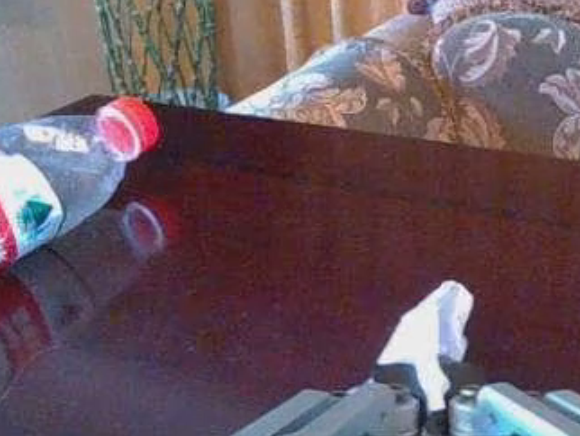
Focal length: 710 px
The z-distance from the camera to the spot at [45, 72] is 263.3 cm.
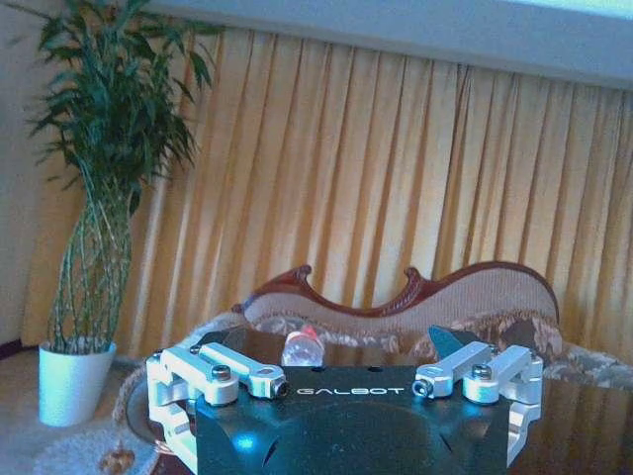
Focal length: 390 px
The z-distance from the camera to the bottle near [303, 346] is 61.2 cm.
